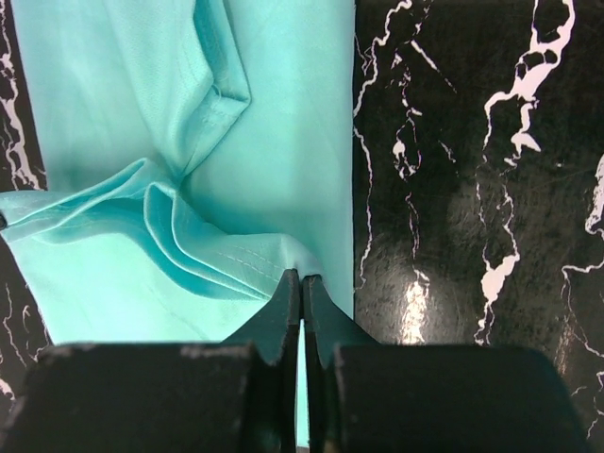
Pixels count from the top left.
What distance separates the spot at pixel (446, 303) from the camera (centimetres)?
~20.3 cm

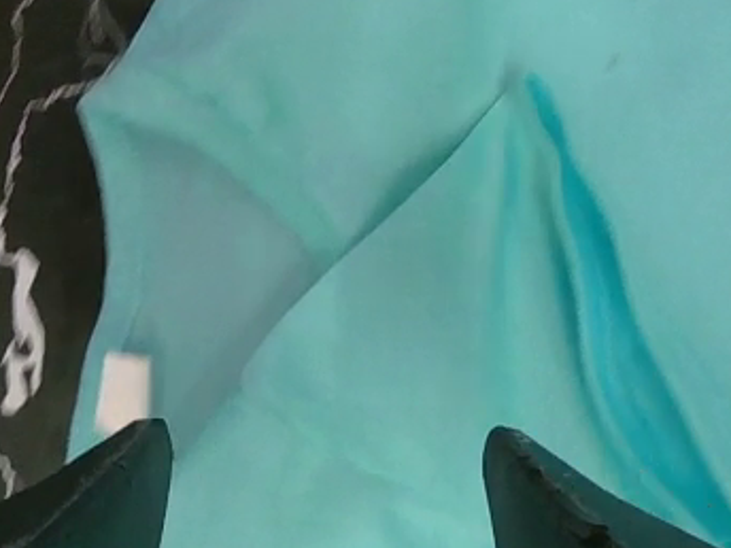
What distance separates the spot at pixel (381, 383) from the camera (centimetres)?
~26.2 cm

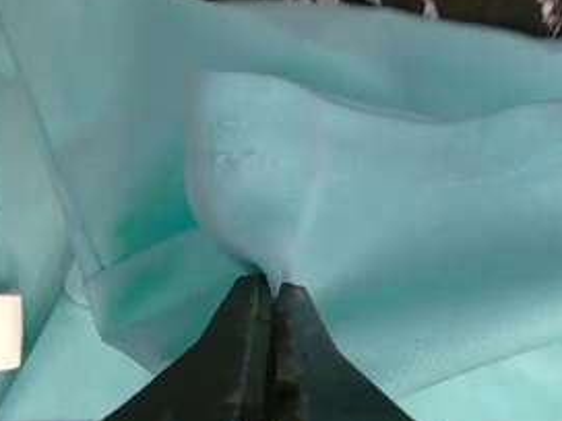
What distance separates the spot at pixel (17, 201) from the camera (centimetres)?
~24.3 cm

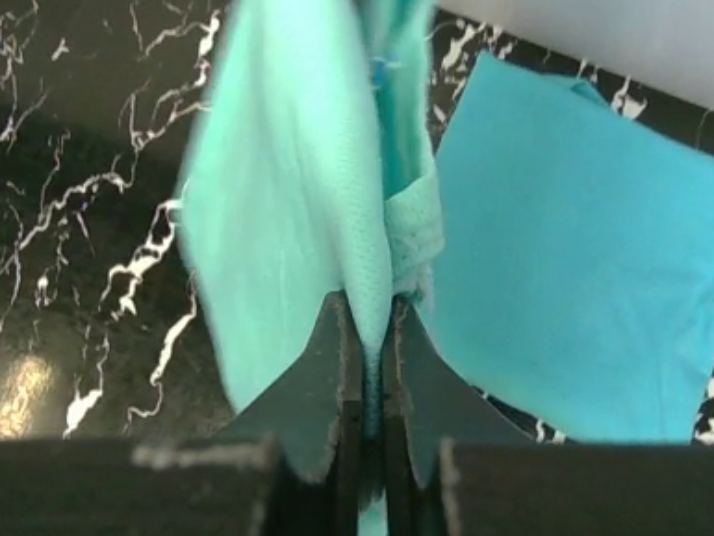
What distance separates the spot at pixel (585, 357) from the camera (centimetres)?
~44.3 cm

